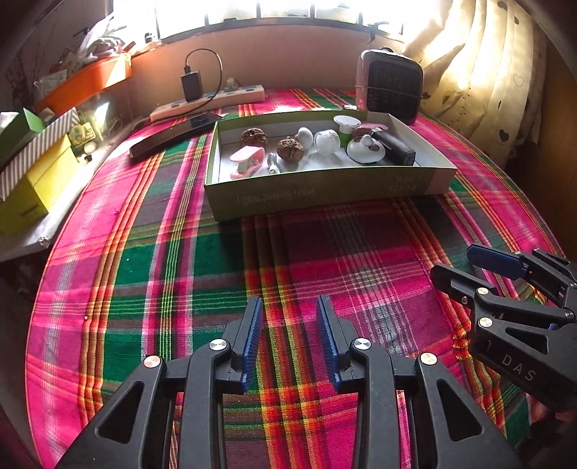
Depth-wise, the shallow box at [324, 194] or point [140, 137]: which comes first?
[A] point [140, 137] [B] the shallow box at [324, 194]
B
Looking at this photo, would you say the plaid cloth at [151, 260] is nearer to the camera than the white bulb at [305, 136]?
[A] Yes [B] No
A
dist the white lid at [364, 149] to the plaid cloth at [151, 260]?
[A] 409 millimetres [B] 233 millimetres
B
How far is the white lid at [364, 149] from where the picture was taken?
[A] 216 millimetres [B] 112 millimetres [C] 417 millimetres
A
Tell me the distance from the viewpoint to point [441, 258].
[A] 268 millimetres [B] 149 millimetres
B
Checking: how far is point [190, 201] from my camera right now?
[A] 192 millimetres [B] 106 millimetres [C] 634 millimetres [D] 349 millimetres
A
